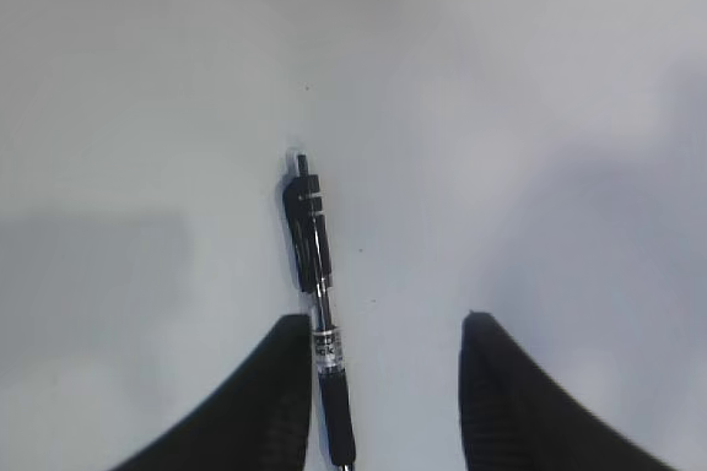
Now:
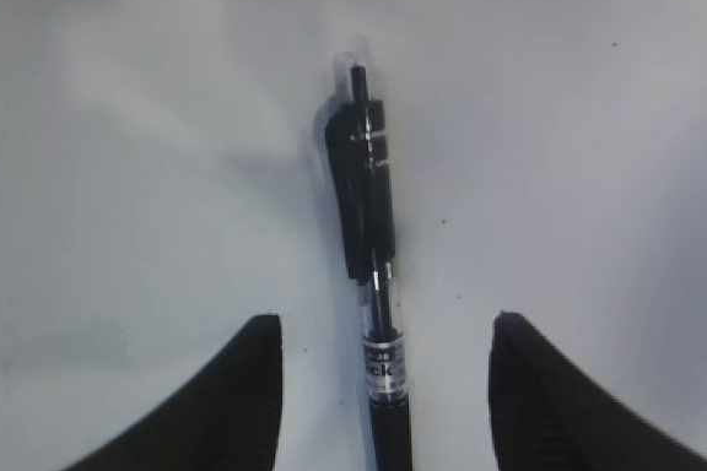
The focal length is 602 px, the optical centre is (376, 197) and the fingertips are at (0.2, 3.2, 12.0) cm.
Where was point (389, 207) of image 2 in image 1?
[325, 241]
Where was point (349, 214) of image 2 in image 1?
[299, 246]
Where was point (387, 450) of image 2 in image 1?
[332, 408]
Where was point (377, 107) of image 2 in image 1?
[314, 178]
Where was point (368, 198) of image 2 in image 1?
[312, 235]
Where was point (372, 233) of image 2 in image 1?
[315, 258]
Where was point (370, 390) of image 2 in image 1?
[318, 365]
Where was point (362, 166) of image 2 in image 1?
[307, 214]
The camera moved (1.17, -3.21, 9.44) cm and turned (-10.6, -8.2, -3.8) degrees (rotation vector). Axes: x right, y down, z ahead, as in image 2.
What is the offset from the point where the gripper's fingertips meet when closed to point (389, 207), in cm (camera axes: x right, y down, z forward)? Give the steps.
Same point in image 1: (325, 241)
Lens distortion: small
Without the rotation = (325, 241) rotated by (10.6, 8.2, 3.8) degrees = (412, 129)
Disparity in y = 129 - 207 = -78 px
Pixels from centre = 129 - 197 = -68 px
Depth = (focal length * move down - pixels from centre * move ahead) / disparity = (602 * (-3.21) - (-68) * 9.44) / (-78) = (-1932.42 - (-641.92)) / (-78) = -1290.5 / (-78) = 16.5 cm
Right of the camera = (x - centre x) * depth / focal length = (389 - 376) * 16.5 / 602 = 0.4 cm
Down from the camera = (y - centre y) * depth / focal length = (207 - 197) * 16.5 / 602 = 0.3 cm
From the fingertips = (right, down, depth) - fingertips = (0.4, 0.3, 16.5) - (0.2, 3.2, 12.0) = (0.2, -2.9, 4.5) cm
Would the fingertips close on that exact spot? no
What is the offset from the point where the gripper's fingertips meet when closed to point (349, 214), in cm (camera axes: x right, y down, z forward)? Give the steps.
Same point in image 1: (299, 246)
Lens distortion: small
Without the rotation = (299, 246) rotated by (10.6, 8.2, 3.8) degrees = (386, 132)
Disparity in y = 132 - 214 = -82 px
Pixels from centre = 132 - 197 = -65 px
Depth = (focal length * move down - pixels from centre * move ahead) / disparity = (602 * (-3.21) - (-65) * 9.44) / (-82) = (-1932.42 - (-613.6)) / (-82) = -1318.82 / (-82) = 16.1 cm
Right of the camera = (x - centre x) * depth / focal length = (349 - 376) * 16.1 / 602 = -0.7 cm
Down from the camera = (y - centre y) * depth / focal length = (214 - 197) * 16.1 / 602 = 0.5 cm
From the fingertips = (right, down, depth) - fingertips = (-0.7, 0.5, 16.1) - (0.2, 3.2, 12.0) = (-0.9, -2.7, 4.1) cm
Would the fingertips close on that exact spot? no
